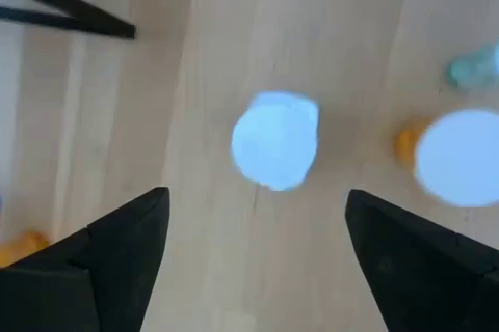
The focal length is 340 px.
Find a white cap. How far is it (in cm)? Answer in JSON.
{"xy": [471, 149], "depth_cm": 15.1}
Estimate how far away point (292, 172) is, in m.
0.155
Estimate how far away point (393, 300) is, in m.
0.081
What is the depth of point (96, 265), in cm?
6.2
